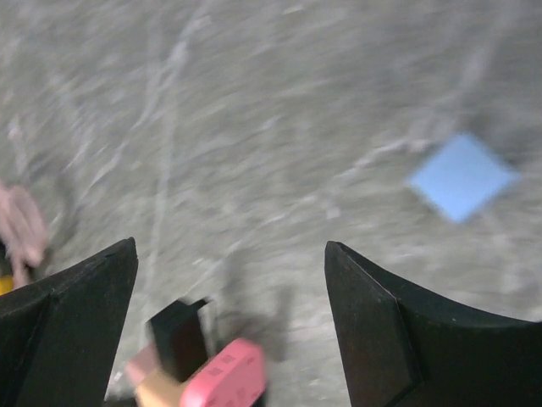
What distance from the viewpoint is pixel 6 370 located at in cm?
6.5

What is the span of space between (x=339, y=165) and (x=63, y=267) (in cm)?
31.9

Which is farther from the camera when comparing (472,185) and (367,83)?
(367,83)

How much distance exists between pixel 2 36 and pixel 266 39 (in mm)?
317

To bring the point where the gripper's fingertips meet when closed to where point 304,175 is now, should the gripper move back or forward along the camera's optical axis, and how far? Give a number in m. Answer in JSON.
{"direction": "forward", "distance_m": 0.135}

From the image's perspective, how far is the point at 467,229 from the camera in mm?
250

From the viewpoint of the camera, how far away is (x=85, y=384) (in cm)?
9.9

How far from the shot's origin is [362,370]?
0.346ft

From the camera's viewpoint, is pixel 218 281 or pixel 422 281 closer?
pixel 422 281

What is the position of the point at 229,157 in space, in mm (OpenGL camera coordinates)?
(-35, 38, -304)

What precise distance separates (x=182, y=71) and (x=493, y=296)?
0.944 feet

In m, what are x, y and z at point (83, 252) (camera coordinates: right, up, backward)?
(-0.200, -0.052, -0.378)

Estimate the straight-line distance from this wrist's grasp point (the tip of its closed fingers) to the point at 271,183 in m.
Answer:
0.150

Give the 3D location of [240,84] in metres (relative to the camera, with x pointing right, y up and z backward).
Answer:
(-0.024, 0.095, -0.293)

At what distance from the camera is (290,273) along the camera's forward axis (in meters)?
0.298

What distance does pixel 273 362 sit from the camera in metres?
0.312

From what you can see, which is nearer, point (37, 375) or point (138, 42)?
point (37, 375)

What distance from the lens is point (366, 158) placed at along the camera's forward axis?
0.267m

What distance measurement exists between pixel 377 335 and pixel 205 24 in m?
0.284

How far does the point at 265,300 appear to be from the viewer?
30.8 centimetres

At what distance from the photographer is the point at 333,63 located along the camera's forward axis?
26.7 cm

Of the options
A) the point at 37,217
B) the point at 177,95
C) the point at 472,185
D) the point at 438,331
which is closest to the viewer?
the point at 438,331

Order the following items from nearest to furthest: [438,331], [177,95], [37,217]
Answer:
1. [438,331]
2. [177,95]
3. [37,217]

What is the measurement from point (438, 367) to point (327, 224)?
0.217 m

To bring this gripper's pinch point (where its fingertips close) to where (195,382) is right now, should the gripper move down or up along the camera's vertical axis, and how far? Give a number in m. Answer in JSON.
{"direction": "down", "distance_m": 0.099}

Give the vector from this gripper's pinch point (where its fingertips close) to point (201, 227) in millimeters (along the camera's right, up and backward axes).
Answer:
(-46, -3, -173)

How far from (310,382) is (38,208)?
0.339m
